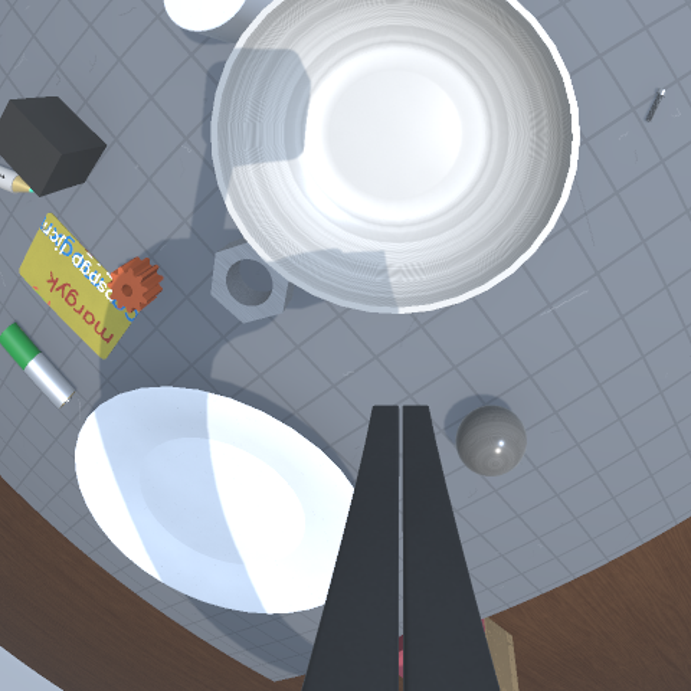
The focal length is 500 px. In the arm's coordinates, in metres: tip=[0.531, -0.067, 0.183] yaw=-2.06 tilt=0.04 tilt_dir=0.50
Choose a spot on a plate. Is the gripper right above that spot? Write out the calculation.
Plate: pixel (215, 498)
Spot straight below the gripper: (410, 249)
Error right in the picture ≈ -0.135 m
Error up in the picture ≈ -0.177 m
Picture right, in the arm's axes = (cos(yaw), sin(yaw)) = (cos(-2.06), sin(-2.06)) = (-0.470, -0.883)
Picture up, in the arm's axes = (-sin(yaw), cos(yaw)) = (0.883, -0.470)
Move = error right * picture right + error up * picture up = -0.135 * (-0.470, -0.883) + (-0.177) * (0.883, -0.470) = (-0.093, 0.202) m
New position = tip + move = (0.531, -0.067) + (-0.093, 0.202) = (0.438, 0.135) m
Length of the move = sqrt((-0.093)^2 + 0.202^2) = 0.222 m
Lined up (within 0.02 m)? 0.222 >= 0.02, so no
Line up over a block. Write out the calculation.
Block: pixel (46, 144)
Spot straight below the gripper: (410, 249)
Error right in the picture ≈ -0.172 m
Error up in the picture ≈ 0.067 m
Picture right, in the arm's axes = (cos(yaw), sin(yaw)) = (cos(-2.06), sin(-2.06)) = (-0.470, -0.883)
Picture up, in the arm's axes = (-sin(yaw), cos(yaw)) = (0.883, -0.470)
Move = error right * picture right + error up * picture up = -0.172 * (-0.470, -0.883) + 0.067 * (0.883, -0.470) = (0.140, 0.120) m
New position = tip + move = (0.531, -0.067) + (0.140, 0.120) = (0.671, 0.053) m
Length of the move = sqrt(0.140^2 + 0.120^2) = 0.184 m
Already lined up (within 0.02 m)? 0.184 >= 0.02, so no
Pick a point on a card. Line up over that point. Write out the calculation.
Card: pixel (75, 287)
Spot straight below the gripper: (410, 249)
Error right in the picture ≈ -0.203 m
Error up in the picture ≈ -0.019 m
Picture right, in the arm's axes = (cos(yaw), sin(yaw)) = (cos(-2.06), sin(-2.06)) = (-0.470, -0.883)
Picture up, in the arm's axes = (-sin(yaw), cos(yaw)) = (0.883, -0.470)
Move = error right * picture right + error up * picture up = -0.203 * (-0.470, -0.883) + (-0.019) * (0.883, -0.470) = (0.079, 0.188) m
New position = tip + move = (0.531, -0.067) + (0.079, 0.188) = (0.610, 0.121) m
Length of the move = sqrt(0.079^2 + 0.188^2) = 0.204 m
Already lined up (within 0.02 m)? 0.204 >= 0.02, so no
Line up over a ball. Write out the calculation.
Ball: pixel (491, 441)
Spot straight below the gripper: (410, 249)
Error right in the picture ≈ 0.043 m
Error up in the picture ≈ -0.093 m
Picture right, in the arm's axes = (cos(yaw), sin(yaw)) = (cos(-2.06), sin(-2.06)) = (-0.470, -0.883)
Picture up, in the arm's axes = (-sin(yaw), cos(yaw)) = (0.883, -0.470)
Move = error right * picture right + error up * picture up = 0.043 * (-0.470, -0.883) + (-0.093) * (0.883, -0.470) = (-0.102, 0.006) m
New position = tip + move = (0.531, -0.067) + (-0.102, 0.006) = (0.429, -0.061) m
Length of the move = sqrt((-0.102)^2 + 0.006^2) = 0.102 m
Already lined up (within 0.02 m)? 0.102 >= 0.02, so no
